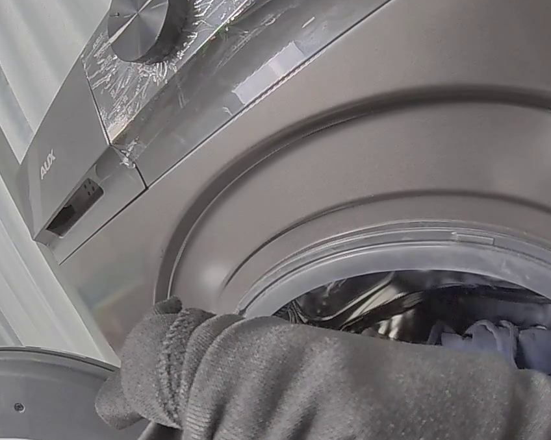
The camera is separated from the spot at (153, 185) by 219 mm.
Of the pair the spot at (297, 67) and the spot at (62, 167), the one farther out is the spot at (62, 167).
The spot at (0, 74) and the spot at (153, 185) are 1408 mm apart.
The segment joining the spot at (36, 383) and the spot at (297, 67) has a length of 317 mm.
